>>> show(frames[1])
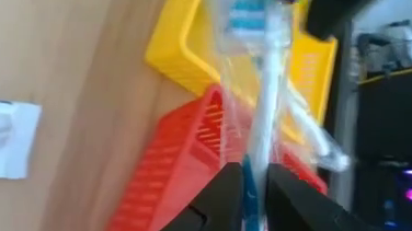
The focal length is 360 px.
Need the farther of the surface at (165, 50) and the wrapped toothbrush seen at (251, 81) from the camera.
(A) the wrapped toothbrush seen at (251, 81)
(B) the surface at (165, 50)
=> B
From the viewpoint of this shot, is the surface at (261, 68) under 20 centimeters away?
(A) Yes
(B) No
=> A
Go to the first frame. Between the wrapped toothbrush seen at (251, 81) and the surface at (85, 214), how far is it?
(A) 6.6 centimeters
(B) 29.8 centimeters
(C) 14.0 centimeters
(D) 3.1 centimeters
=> C
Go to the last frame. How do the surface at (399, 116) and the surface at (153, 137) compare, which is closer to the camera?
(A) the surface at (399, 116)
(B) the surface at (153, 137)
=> B
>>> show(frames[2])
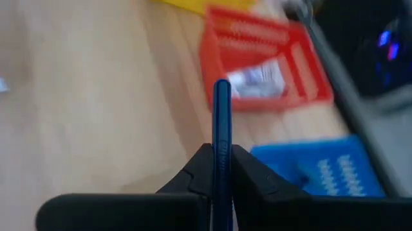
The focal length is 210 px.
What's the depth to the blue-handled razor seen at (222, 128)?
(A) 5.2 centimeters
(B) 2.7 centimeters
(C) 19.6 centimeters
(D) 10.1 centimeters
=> D
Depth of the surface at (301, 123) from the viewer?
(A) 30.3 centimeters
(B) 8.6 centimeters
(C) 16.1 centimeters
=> A
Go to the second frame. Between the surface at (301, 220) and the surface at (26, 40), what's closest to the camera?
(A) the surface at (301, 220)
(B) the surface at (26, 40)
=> A
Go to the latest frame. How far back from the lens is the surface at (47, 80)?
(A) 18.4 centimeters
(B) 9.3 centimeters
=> A
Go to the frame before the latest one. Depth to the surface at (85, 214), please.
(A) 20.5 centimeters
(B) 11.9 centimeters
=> A
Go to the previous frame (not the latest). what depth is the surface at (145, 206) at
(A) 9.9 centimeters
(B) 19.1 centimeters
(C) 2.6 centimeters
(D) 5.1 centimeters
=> B
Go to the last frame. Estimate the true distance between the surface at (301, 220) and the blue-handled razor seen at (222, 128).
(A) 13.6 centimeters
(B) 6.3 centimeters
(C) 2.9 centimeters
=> B
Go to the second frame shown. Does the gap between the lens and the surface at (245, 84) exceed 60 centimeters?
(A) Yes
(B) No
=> B
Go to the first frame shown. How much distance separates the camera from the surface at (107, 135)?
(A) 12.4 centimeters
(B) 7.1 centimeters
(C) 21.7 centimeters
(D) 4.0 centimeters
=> C
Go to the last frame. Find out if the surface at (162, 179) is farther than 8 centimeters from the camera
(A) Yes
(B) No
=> A
